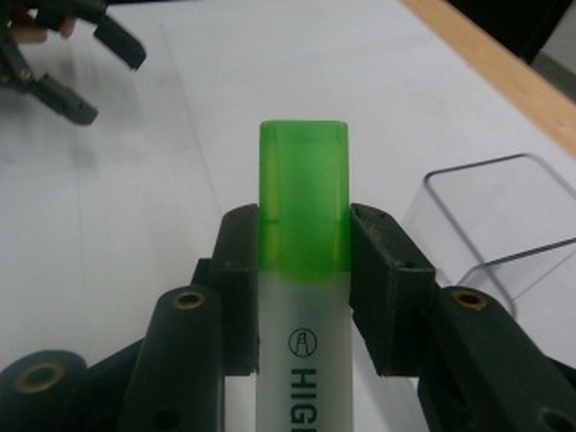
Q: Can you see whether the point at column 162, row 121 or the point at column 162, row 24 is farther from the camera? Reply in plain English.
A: Of the point at column 162, row 121 and the point at column 162, row 24, the one with the larger depth is the point at column 162, row 24.
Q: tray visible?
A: yes
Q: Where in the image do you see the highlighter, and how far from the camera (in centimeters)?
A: column 303, row 224, 9 centimeters
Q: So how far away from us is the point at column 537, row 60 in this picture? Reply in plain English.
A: From the lens, the point at column 537, row 60 is about 161 centimeters away.
